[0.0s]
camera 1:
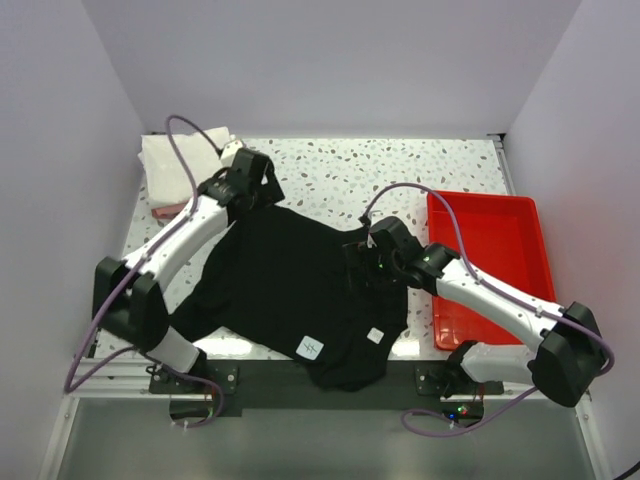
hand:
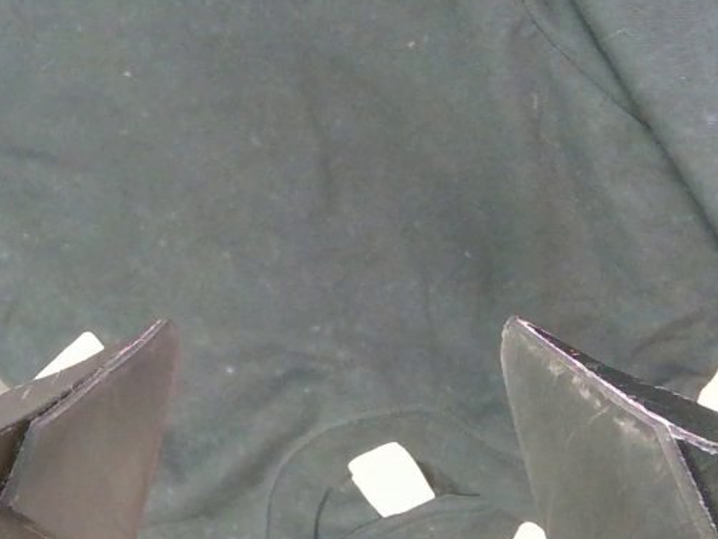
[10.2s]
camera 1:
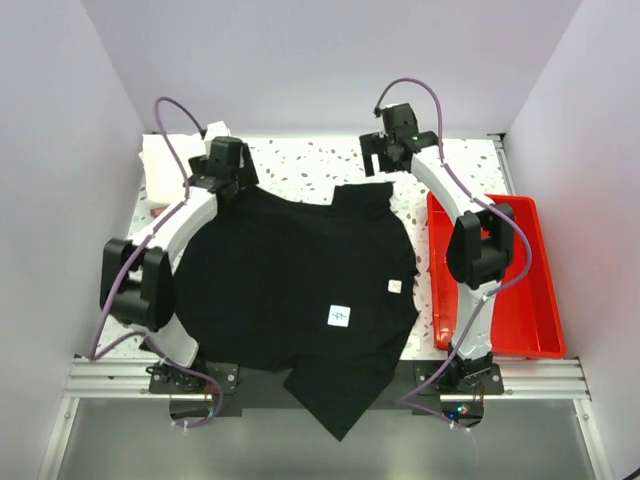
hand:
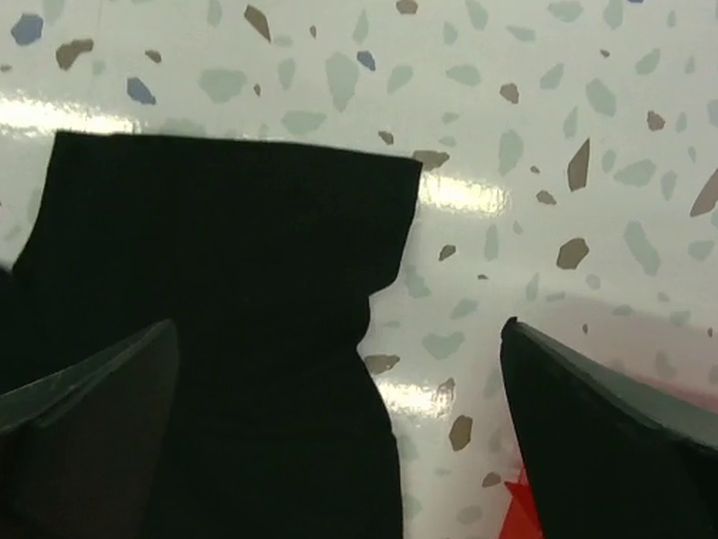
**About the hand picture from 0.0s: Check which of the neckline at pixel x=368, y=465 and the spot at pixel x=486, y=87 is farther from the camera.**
It's the neckline at pixel x=368, y=465.

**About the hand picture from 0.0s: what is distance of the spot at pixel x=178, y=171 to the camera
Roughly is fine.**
Roughly 26 centimeters from the viewpoint.

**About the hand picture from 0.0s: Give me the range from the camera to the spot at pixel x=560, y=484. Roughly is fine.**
11 centimeters from the camera.

